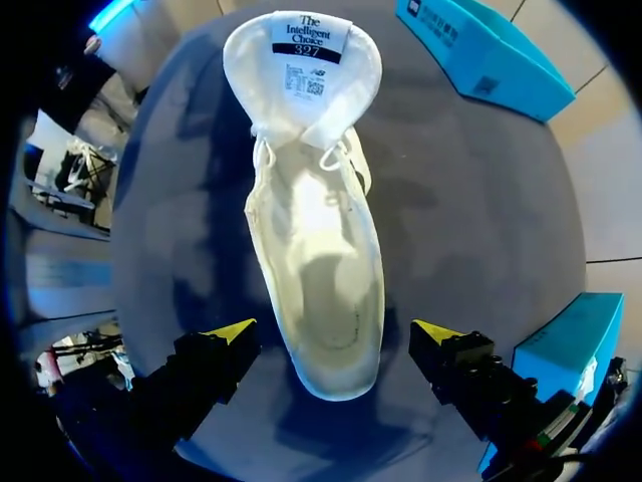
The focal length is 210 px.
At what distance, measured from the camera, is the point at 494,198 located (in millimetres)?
222

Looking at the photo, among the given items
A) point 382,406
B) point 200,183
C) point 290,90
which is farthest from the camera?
point 200,183

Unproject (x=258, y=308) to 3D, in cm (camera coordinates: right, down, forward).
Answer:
(-8.2, 6.6, 20.9)

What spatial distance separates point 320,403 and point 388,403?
82 mm

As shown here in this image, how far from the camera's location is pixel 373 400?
0.200m

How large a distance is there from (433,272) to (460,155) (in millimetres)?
162

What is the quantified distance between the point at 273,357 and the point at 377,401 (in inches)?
5.27

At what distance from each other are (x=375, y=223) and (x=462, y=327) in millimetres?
165

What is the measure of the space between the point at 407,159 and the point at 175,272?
0.321m

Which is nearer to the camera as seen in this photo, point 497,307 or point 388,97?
point 497,307

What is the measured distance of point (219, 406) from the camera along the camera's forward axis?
0.195 metres

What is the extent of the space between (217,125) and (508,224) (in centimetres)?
43.1

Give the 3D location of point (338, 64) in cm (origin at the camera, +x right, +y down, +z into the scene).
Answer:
(0.2, -9.0, 7.5)

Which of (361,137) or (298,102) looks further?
(361,137)

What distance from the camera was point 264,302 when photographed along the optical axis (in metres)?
0.210

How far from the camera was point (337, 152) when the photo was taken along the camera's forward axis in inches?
4.89

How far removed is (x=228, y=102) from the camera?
0.234 metres

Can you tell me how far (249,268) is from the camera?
0.213 meters

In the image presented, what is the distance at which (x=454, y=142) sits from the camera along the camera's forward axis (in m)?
0.228

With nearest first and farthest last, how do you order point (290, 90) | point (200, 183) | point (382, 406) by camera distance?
point (290, 90), point (382, 406), point (200, 183)

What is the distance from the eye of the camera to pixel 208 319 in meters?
0.207

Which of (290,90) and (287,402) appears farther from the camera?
(287,402)

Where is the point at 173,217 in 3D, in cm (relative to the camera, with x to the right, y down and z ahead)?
(-21.5, -3.9, 21.8)
